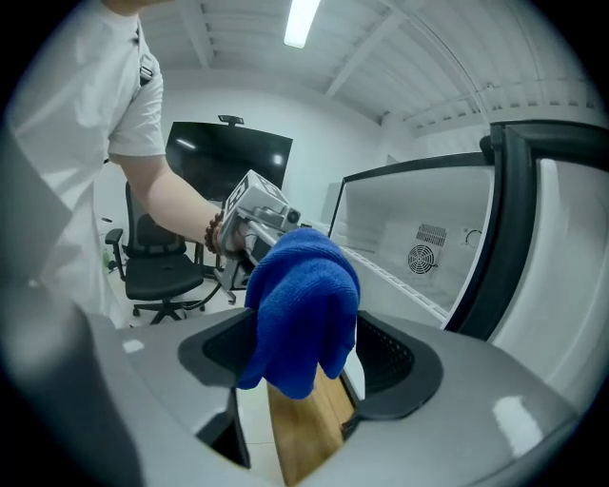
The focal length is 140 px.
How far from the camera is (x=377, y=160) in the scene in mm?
1832

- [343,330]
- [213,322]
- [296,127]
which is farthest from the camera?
[296,127]

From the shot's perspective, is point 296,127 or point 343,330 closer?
point 343,330

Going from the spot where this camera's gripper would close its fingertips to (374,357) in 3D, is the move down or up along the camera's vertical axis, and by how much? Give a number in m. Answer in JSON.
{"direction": "down", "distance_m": 0.024}

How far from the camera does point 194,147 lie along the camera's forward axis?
102.7 cm

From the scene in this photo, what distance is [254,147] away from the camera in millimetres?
1159

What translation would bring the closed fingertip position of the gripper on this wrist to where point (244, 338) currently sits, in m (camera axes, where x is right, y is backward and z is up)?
(-0.035, 0.025, -0.014)

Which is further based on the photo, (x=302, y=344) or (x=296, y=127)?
(x=296, y=127)

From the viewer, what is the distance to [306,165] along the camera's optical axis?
1.680 m

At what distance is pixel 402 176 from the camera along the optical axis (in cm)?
22.2

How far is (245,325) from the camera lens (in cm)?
8.4

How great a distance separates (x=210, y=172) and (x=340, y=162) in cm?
153.6

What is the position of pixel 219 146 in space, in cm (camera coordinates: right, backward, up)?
(-81.8, -108.2, 87.1)

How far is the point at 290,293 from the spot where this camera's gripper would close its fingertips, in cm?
4.2

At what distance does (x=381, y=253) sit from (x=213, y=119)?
6.992 feet

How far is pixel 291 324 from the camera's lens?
7.3cm

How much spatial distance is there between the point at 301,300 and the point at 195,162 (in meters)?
1.640

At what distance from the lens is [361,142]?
1754 mm

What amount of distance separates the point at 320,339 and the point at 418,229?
44.3cm

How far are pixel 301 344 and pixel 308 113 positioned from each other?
222.8 centimetres

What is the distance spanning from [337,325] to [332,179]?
1930 millimetres

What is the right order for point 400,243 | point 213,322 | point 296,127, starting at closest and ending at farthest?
point 213,322, point 400,243, point 296,127

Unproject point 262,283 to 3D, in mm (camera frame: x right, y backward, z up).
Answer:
(-28, -86, -28)

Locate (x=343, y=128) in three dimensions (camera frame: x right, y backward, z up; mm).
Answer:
(495, -1661, 1515)

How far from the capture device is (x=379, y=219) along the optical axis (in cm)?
47.5

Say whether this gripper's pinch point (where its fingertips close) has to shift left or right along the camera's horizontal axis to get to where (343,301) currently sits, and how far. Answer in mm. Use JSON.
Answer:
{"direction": "right", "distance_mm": 27}
